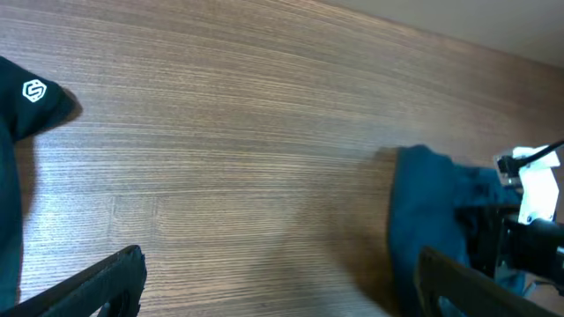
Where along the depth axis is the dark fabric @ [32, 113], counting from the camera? About 24.5 centimeters
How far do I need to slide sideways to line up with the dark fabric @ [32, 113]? Left 21.7 centimeters
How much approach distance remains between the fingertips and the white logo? About 17.5 centimeters
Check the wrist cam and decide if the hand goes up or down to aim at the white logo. Up
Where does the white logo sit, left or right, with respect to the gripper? Left
